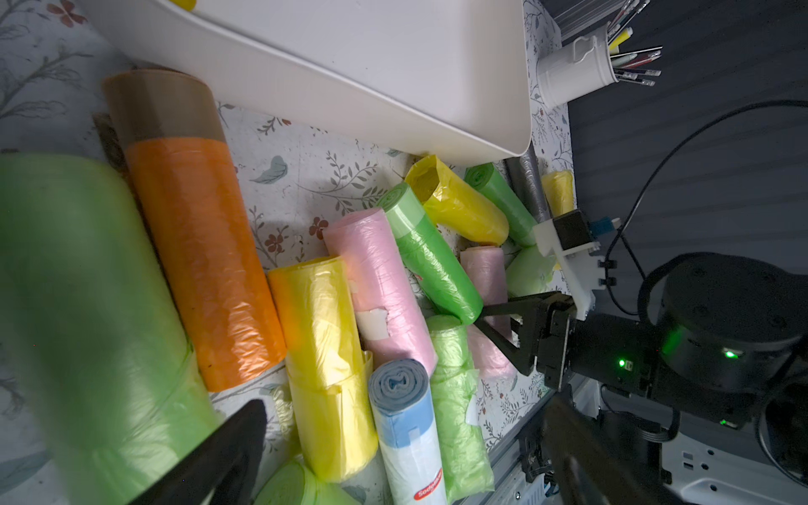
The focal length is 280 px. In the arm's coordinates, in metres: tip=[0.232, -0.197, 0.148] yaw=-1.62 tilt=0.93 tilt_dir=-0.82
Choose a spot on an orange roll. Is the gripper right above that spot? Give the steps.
Orange roll: at (205, 262)
Where the gripper would land: (288, 362)
Gap right in the image ≈ -0.047 m
Gap up in the image ≈ 0.051 m
Image right, in the arm's axes = (cos(yaw), sin(yaw)) = (cos(-1.62), sin(-1.62)) = (-0.049, -0.999)
Image up, in the arm's axes = (-sin(yaw), cos(yaw)) = (0.999, -0.049)
Move = gap right · image right + gap up · image up = -0.047 · (-0.049, -0.999) + 0.051 · (0.999, -0.049) = (0.053, 0.044) m
Goal = tip + move = (0.232, -0.197) + (0.053, 0.044) = (0.285, -0.153) m
Distance to move = √(0.053² + 0.044²) = 0.069 m
Lined up (within 0.02 m)? 0.069 ≥ 0.02, so no
